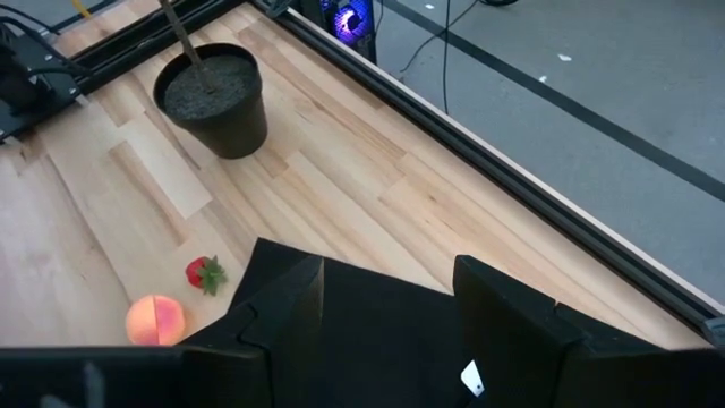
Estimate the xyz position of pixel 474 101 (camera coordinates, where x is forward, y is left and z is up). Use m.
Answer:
(1.593, -0.493, 0.454)

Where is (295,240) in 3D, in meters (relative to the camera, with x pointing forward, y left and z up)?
(0.417, 0.073, -0.039)

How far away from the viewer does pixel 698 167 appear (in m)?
1.353

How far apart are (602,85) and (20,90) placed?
6.175 feet

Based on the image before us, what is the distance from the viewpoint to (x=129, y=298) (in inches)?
15.79

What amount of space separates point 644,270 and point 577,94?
4.834 ft

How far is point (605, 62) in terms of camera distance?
163.2 centimetres

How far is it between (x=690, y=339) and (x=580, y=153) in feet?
4.148

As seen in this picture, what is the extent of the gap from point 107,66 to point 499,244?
62.8 cm

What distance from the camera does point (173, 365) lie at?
35mm

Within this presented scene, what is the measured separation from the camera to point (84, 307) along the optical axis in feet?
1.315

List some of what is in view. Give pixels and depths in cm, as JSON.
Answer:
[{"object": "dark plant pot", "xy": [212, 98], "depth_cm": 42.0}]

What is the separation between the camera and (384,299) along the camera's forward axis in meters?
0.374

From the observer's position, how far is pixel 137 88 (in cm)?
56.4

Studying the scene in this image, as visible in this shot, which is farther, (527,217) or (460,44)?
(460,44)

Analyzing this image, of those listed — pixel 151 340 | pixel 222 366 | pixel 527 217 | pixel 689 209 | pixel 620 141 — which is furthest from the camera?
pixel 620 141

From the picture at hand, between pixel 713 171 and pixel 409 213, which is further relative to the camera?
pixel 713 171

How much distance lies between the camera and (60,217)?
46.1 cm
